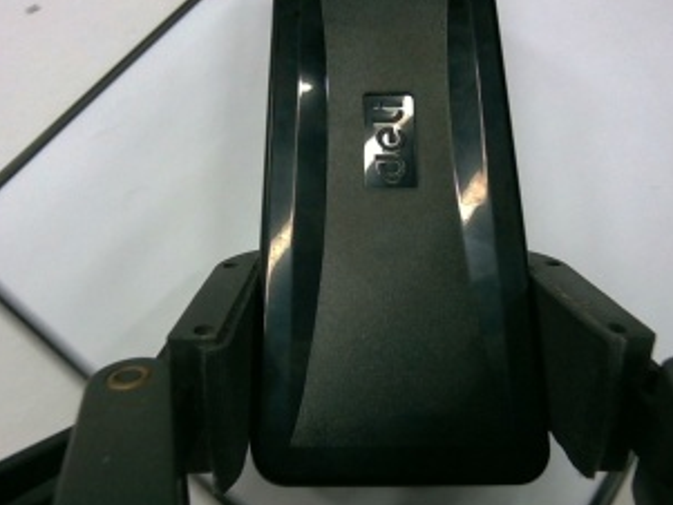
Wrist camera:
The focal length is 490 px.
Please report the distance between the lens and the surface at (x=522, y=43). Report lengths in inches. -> 5.4 inches from the camera.
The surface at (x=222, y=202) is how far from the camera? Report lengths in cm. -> 12.5 centimeters.
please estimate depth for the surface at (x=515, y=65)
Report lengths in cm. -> Around 13.6 centimeters.
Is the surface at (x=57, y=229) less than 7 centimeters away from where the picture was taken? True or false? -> false
